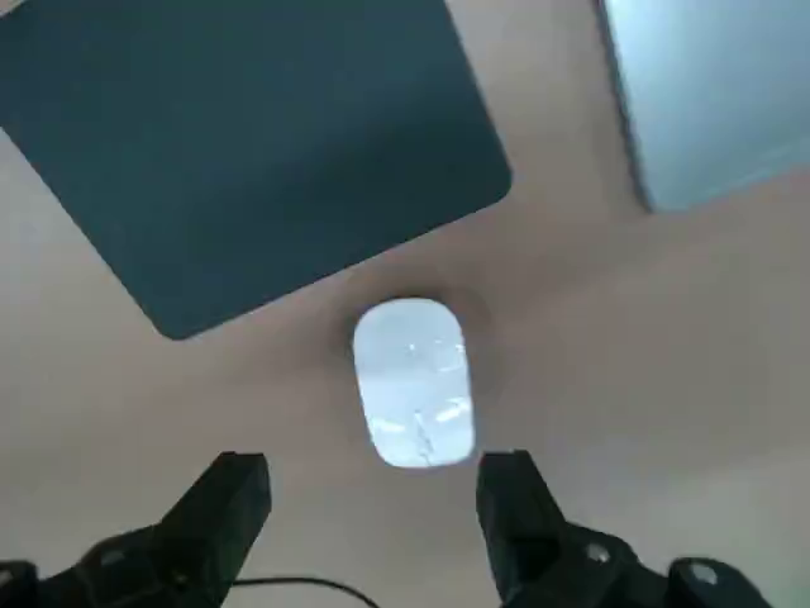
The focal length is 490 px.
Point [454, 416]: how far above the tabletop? Roughly 2.0 centimetres
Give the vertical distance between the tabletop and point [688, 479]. Roughly 0.0 centimetres
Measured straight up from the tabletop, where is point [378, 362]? Roughly 1.9 centimetres
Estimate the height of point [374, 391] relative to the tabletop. Roughly 1.9 centimetres
